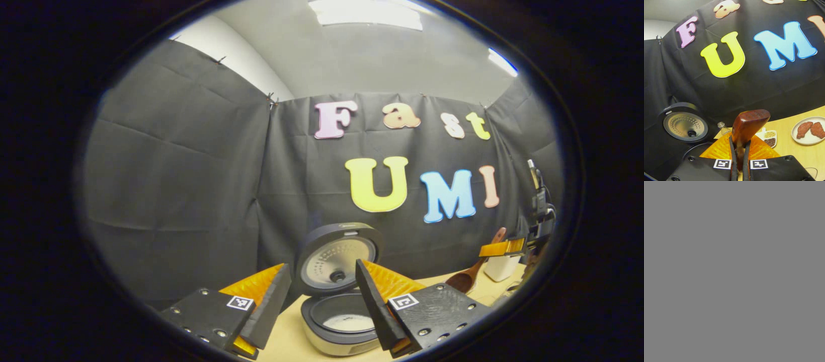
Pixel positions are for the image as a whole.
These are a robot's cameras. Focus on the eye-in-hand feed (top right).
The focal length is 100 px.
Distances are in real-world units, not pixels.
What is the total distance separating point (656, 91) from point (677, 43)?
640 millimetres

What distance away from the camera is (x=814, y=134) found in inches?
12.27

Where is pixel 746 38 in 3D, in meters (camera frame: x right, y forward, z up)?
(0.079, 0.628, 0.423)

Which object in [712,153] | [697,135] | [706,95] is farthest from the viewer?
[706,95]

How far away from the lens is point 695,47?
0.799 metres

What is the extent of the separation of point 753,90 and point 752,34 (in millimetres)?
465

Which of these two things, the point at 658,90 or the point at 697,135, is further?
the point at 658,90

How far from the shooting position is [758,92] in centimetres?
69.9

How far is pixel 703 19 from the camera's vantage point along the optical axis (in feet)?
2.319

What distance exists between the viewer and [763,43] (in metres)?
0.595

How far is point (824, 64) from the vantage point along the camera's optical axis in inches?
18.71

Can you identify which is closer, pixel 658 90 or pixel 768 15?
pixel 768 15

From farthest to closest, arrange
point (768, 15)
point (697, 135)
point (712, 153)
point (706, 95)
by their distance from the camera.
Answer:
1. point (706, 95)
2. point (768, 15)
3. point (697, 135)
4. point (712, 153)

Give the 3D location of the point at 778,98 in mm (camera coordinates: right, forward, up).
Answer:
(310, 657, -62)

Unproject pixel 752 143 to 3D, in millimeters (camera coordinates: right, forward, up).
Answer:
(20, 101, -71)

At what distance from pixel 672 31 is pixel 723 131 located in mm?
1353

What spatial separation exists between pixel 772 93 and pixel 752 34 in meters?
0.501

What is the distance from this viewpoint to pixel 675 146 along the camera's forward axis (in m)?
0.756

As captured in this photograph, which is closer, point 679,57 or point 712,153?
point 712,153

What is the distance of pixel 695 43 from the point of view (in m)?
0.789

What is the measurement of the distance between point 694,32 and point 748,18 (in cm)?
53.7

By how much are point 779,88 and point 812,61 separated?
33.2cm

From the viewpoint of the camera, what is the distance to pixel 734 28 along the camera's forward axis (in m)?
0.635
